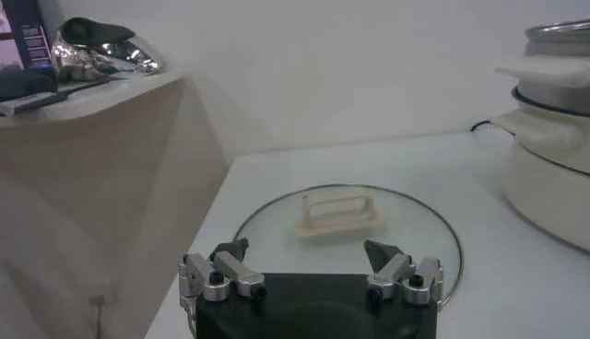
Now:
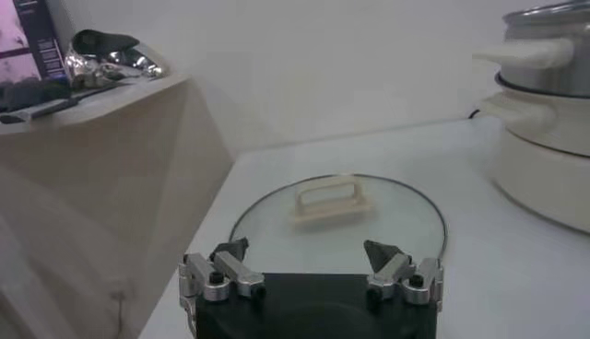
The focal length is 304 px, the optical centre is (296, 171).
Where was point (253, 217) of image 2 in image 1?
[253, 227]
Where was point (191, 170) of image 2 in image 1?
[183, 172]
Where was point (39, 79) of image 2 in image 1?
[21, 68]
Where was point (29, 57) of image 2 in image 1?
[10, 43]
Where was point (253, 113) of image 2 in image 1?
[251, 115]
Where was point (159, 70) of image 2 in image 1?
[154, 65]
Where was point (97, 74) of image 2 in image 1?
[86, 66]
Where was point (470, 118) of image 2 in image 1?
[472, 130]
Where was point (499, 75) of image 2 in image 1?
[516, 89]
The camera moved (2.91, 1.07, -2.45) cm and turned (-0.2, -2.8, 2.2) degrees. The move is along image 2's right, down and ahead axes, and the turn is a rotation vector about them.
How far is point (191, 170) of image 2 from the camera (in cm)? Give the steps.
Same point in image 1: (183, 172)
Lens distortion: small
Corrected for the turn = (183, 172) rotated by (0.2, 2.8, -2.2) degrees = (200, 175)
Disparity in x = 200 - 191 = 9 px, too small to triangulate
Depth ~ 76.7 cm
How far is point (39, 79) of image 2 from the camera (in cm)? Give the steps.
Same point in image 1: (21, 68)
Lens distortion: small
Corrected for the turn = (21, 68) rotated by (0.2, 2.8, -2.2) degrees = (43, 81)
Disparity in x = 43 - 39 = 4 px, too small to triangulate
Depth ~ 62.6 cm
